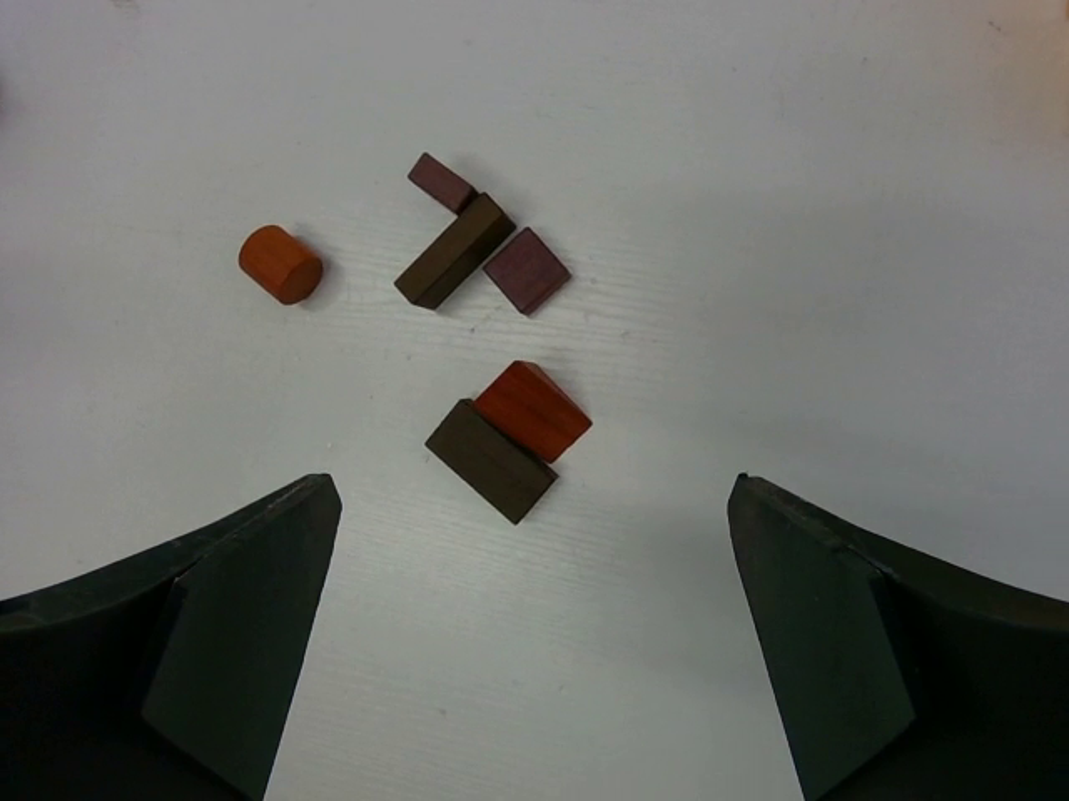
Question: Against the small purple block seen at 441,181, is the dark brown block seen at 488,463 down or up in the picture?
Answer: Down

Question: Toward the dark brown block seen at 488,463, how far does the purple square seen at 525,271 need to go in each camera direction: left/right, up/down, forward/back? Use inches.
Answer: Left by 0.7 in, down by 3.5 in, forward by 0.2 in

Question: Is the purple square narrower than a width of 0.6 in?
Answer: No

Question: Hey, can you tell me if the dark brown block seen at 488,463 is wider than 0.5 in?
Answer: Yes

